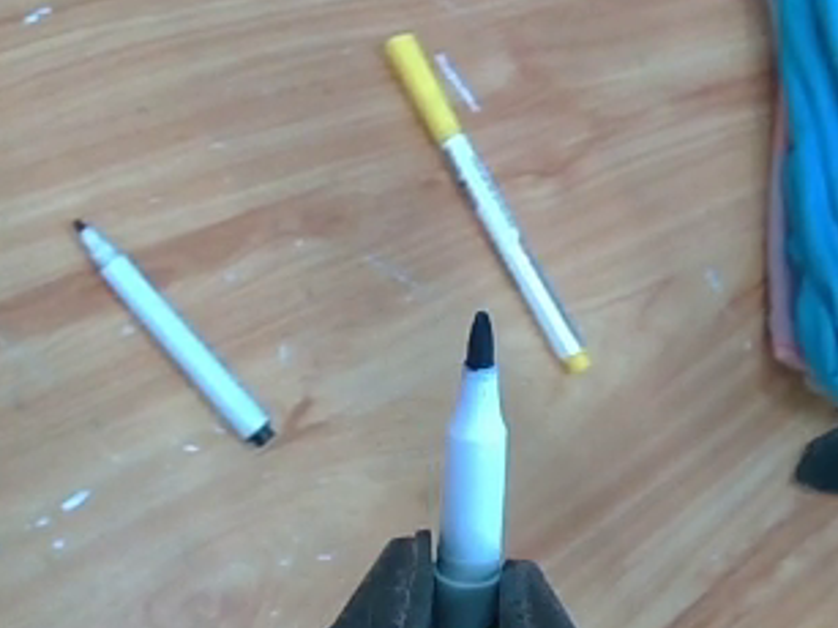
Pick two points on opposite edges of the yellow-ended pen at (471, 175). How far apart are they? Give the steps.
Actual size ≈ 14.2 cm
Edge pixels: (395, 36), (579, 371)
Apparent size = sqrt((579 - 395)^2 + (371 - 36)^2) = 382 px
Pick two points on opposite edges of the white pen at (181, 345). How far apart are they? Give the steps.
Actual size ≈ 8.7 cm
Edge pixels: (74, 222), (267, 442)
Apparent size = sqrt((267 - 74)^2 + (442 - 222)^2) = 293 px
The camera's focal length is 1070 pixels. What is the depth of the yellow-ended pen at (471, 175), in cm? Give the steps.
Depth = focal length * actual size / apparent size = 1070 * 14.2 / 382 = 39.8 cm
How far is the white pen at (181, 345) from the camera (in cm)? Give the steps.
Depth = focal length * actual size / apparent size = 1070 * 8.7 / 293 = 31.8 cm
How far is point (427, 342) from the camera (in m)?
0.381
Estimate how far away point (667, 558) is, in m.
0.423
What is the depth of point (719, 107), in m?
0.501
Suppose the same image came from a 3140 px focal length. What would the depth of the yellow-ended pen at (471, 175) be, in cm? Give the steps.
Depth = focal length * actual size / apparent size = 3140 * 14.2 / 382 = 116.7 cm
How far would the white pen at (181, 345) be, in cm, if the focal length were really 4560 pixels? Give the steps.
Depth = focal length * actual size / apparent size = 4560 * 8.7 / 293 = 135.4 cm
